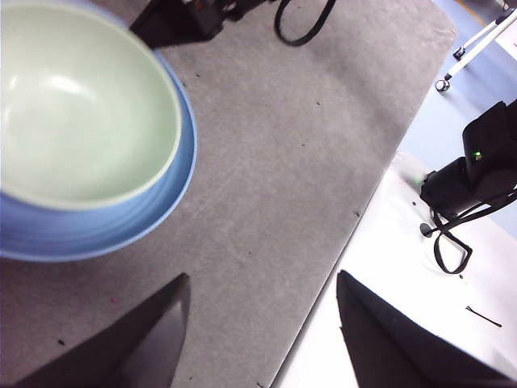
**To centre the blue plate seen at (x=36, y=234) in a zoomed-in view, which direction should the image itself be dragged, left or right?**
right

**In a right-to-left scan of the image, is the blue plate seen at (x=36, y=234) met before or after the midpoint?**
after

